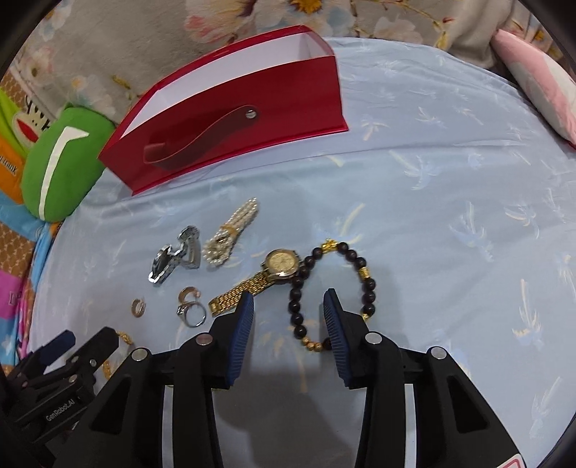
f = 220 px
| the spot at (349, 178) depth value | 18cm |
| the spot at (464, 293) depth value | 11cm |
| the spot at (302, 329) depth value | 13cm |
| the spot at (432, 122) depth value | 20cm |
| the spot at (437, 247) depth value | 13cm |
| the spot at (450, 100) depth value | 23cm |
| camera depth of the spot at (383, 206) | 16cm |
